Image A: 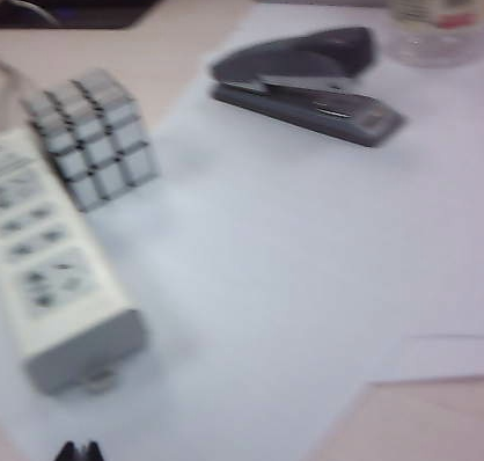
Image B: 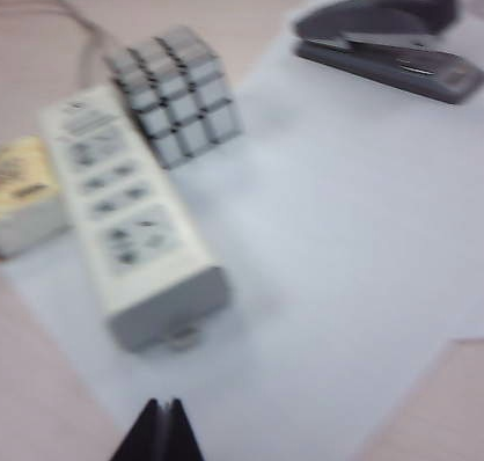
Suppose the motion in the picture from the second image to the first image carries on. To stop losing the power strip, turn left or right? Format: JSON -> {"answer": "left"}
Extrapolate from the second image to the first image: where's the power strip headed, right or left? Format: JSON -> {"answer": "left"}
